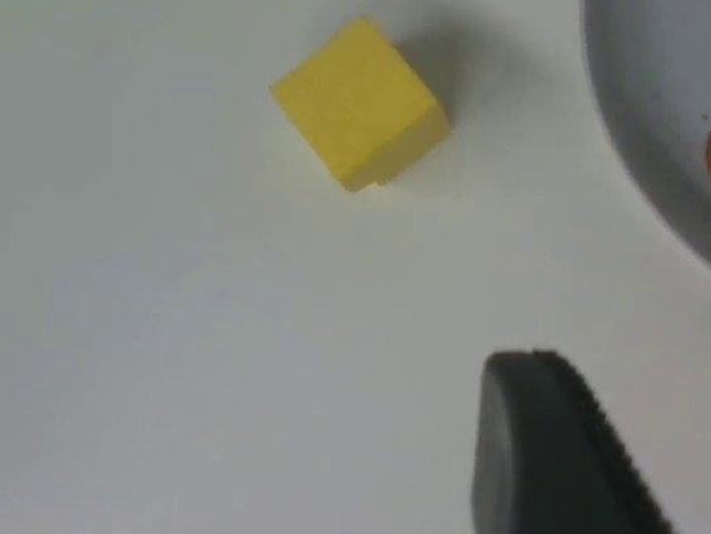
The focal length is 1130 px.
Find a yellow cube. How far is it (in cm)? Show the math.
Position in the image: (358, 103)
Edges: (316, 51), (408, 166)
Apparent size = sqrt((408 - 316)^2 + (166 - 51)^2) = 147 px
Real size ≈ 4.3 cm
Distance = focal length * real size / apparent size = 1130 * 4.3 / 147 = 33.1 cm
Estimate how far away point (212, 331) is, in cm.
34.5
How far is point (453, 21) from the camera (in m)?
0.343
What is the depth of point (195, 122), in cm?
36.2
